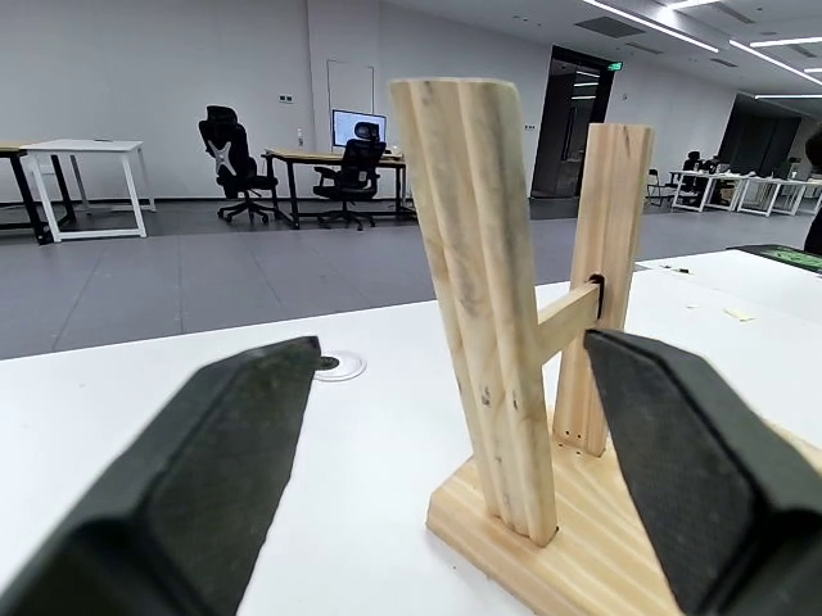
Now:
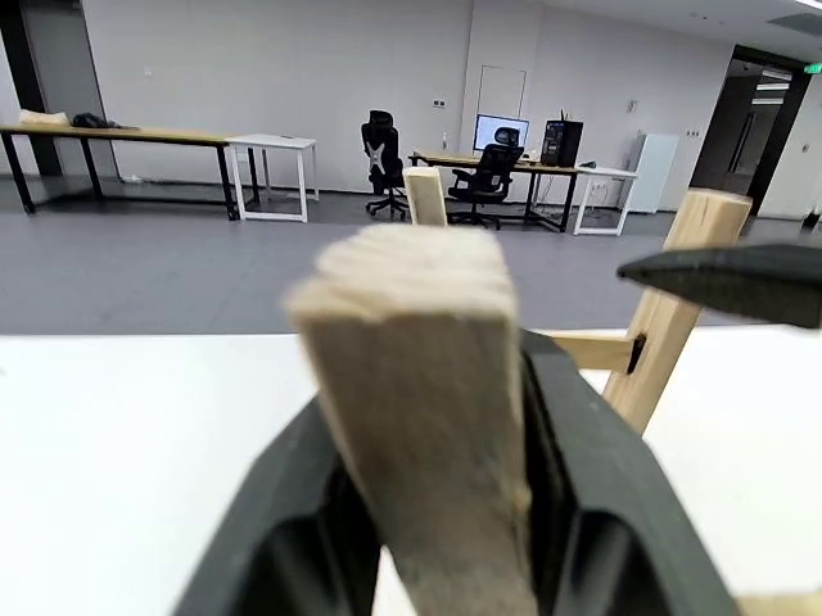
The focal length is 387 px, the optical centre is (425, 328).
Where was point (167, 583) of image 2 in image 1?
hidden
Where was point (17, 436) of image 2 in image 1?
out of view
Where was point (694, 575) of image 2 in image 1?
on the gripper
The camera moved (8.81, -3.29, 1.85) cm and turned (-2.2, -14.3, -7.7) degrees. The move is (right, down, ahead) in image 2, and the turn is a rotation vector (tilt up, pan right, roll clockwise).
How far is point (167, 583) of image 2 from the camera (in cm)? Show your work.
Match in image 1: hidden, so can't triangulate
Estimated depth ≈ 23.1 cm
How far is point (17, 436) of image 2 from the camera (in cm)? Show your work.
Match in image 1: out of view, so can't triangulate
Estimated depth ≈ 31.0 cm
